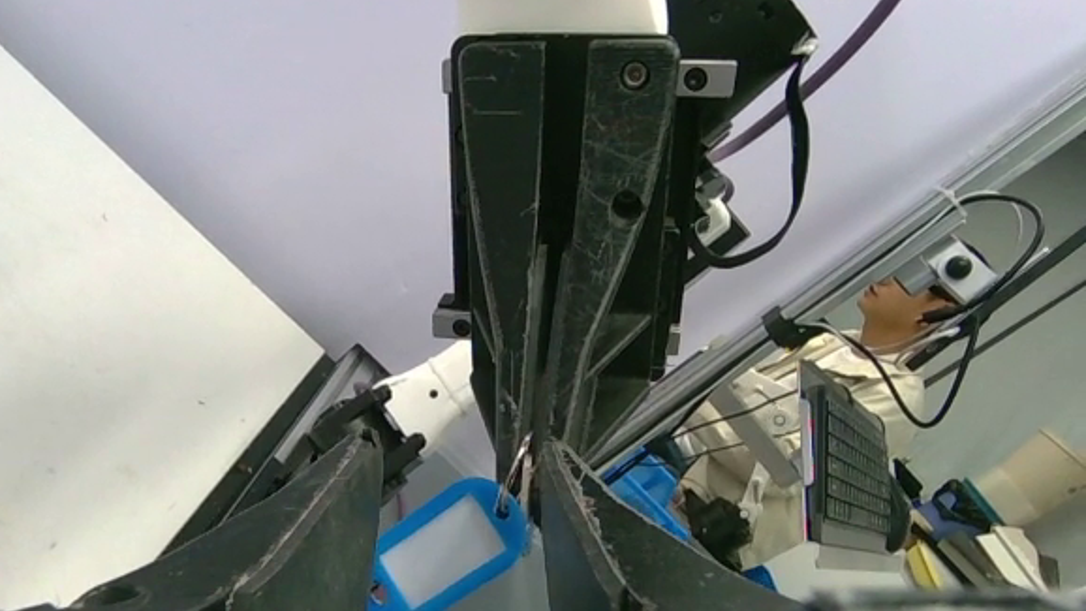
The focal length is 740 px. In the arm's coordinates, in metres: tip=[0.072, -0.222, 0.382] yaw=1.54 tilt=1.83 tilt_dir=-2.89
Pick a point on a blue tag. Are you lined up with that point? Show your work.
Blue tag: pixel (444, 559)
Going straight down, the gripper lands: below the picture
Error right in the picture ≈ 0.016 m
Error up in the picture ≈ -0.004 m
Picture right, in the arm's axes = (cos(yaw), sin(yaw)) = (cos(1.54), sin(1.54)) = (0.031, 1.000)
Picture up, in the arm's axes = (-sin(yaw), cos(yaw)) = (-1.000, 0.031)
Move = error right · picture right + error up · picture up = 0.016 · (0.031, 1.000) + (-0.004) · (-1.000, 0.031) = (0.004, 0.016) m
New position = tip + move = (0.072, -0.222) + (0.004, 0.016) = (0.076, -0.206) m
Length of the move = √(0.004² + 0.016²) = 0.016 m
Lined up (within 0.02 m)? 0.016 < 0.02, so yes
